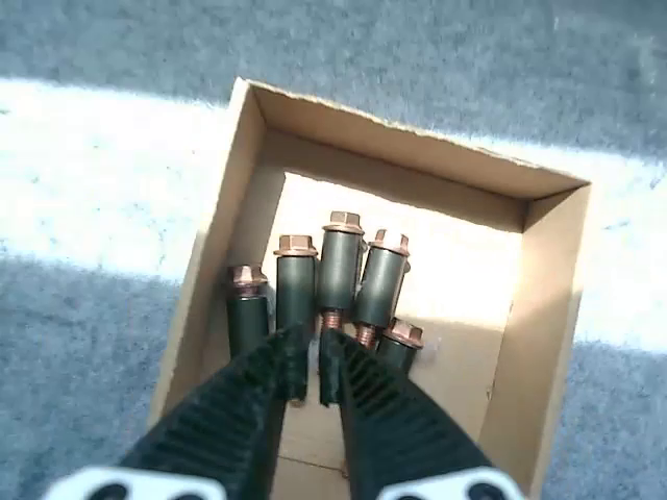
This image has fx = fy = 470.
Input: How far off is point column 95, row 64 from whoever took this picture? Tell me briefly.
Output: 8.7 inches, roughly.
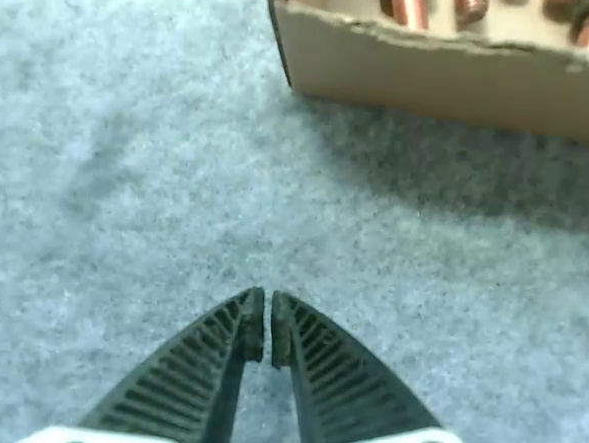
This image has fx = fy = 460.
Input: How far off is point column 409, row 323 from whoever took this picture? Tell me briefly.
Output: 5.3 inches, roughly.
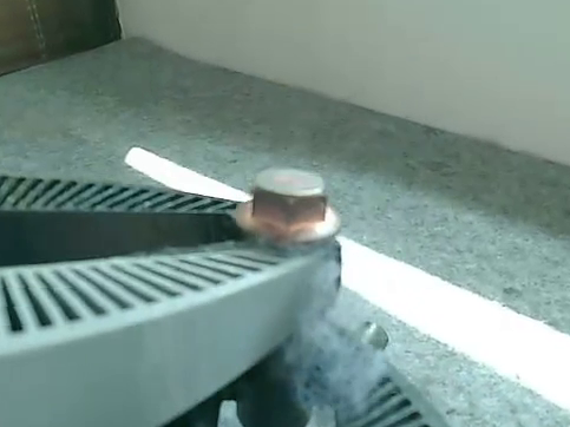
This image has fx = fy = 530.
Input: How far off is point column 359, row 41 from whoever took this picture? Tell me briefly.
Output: 20.3 inches, roughly.
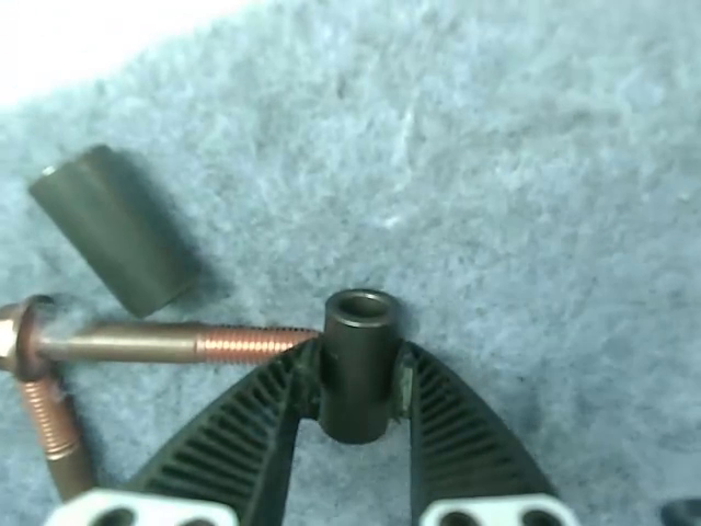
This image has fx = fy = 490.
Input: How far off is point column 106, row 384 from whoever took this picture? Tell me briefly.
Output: 6.1 inches, roughly.
